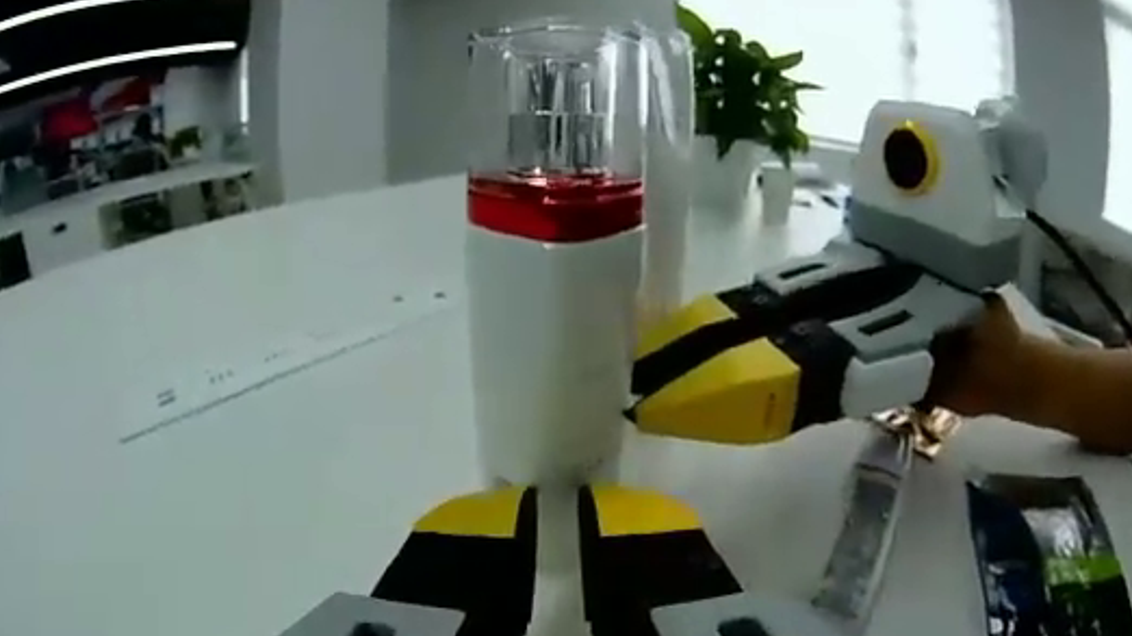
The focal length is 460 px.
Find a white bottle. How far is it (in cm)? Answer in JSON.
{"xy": [556, 90], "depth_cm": 9.2}
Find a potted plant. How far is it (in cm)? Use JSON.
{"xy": [744, 94], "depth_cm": 71.0}
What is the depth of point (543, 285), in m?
0.102
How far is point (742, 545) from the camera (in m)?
0.144
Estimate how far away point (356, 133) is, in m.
2.551
